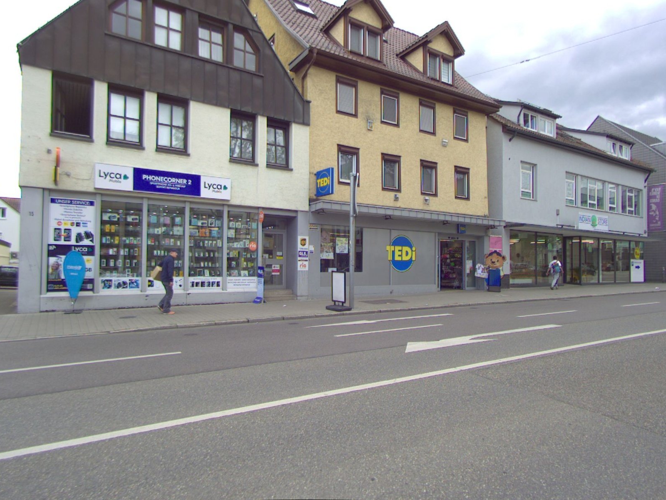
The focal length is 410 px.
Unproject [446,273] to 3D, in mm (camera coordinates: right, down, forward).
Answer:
(5971, 1176, 21968)

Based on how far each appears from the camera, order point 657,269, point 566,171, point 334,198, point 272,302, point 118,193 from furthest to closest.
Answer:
point 657,269 → point 566,171 → point 334,198 → point 272,302 → point 118,193

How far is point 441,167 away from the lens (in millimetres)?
19424

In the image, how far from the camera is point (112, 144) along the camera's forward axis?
453 inches

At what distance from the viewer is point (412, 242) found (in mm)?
18306

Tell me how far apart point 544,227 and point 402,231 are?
10323 mm

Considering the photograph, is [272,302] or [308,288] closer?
[272,302]

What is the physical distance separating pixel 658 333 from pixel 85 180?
1396cm

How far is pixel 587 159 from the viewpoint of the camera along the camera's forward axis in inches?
1064

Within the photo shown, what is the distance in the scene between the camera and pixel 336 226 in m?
16.4

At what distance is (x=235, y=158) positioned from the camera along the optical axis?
13.7m

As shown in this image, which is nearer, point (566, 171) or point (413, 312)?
point (413, 312)

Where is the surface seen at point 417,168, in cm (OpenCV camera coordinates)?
(377, -349, 1860)

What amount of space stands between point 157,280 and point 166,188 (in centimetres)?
300

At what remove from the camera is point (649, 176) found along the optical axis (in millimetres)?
34258

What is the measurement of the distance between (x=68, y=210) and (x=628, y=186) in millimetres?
34652

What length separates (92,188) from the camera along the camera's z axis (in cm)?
1119

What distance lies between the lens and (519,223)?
845 inches

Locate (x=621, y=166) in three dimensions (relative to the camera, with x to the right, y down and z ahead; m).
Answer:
(19.94, -5.52, 29.61)

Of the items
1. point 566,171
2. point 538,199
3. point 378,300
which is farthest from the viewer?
point 566,171

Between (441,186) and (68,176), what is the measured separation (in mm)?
14952

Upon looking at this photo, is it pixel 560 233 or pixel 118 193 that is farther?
pixel 560 233

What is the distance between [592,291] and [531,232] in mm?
4740
